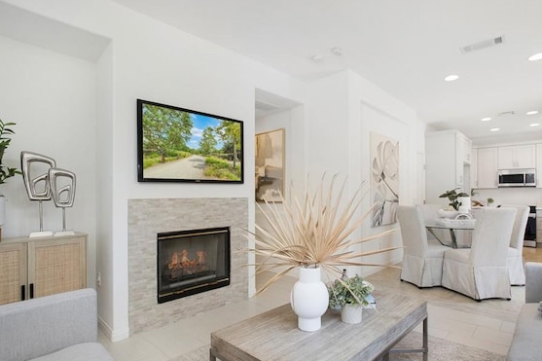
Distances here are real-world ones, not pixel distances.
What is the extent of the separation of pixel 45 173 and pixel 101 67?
105 centimetres

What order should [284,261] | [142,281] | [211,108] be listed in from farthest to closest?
[211,108] > [142,281] > [284,261]

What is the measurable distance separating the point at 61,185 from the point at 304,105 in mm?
3119

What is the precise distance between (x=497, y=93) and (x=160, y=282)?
553 centimetres

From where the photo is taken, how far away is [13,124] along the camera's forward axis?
7.69 ft

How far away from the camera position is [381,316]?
180cm

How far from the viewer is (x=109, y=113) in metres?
2.66

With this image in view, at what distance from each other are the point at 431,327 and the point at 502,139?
7477 millimetres

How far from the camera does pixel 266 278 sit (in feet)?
14.5

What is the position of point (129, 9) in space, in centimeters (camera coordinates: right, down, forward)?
(-121, -146, 271)

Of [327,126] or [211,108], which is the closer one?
[211,108]

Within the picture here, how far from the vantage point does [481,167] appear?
26.7 feet

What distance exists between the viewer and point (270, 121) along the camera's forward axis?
4939mm

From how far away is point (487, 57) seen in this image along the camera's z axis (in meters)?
3.67

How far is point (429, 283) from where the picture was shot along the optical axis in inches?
151

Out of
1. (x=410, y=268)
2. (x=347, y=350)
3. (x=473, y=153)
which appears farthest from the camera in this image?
(x=473, y=153)

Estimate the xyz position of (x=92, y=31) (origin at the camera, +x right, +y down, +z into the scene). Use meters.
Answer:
(-1.41, -1.18, 2.50)

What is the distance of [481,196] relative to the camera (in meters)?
8.17

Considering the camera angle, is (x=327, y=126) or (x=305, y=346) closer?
(x=305, y=346)

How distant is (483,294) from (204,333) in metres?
2.95

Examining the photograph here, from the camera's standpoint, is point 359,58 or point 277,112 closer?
point 359,58

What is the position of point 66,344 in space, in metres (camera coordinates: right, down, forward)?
(-0.99, 0.80, 1.51)

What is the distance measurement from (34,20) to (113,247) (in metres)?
1.80
